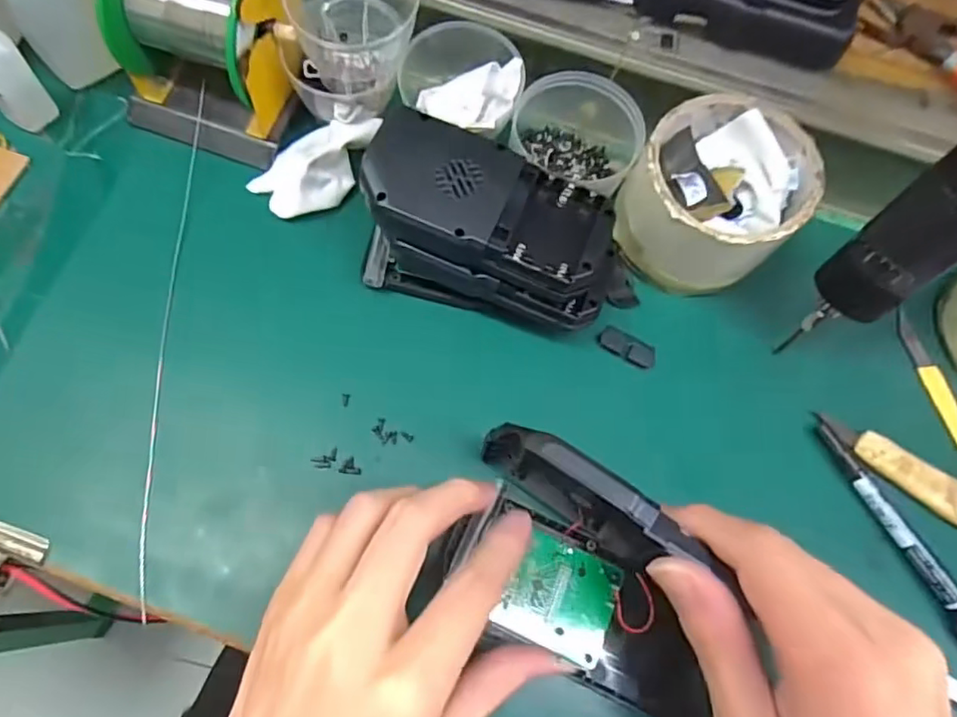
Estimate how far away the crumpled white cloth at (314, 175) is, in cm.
32.7
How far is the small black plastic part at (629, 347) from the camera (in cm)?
31.3
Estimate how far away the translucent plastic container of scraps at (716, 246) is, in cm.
30.6
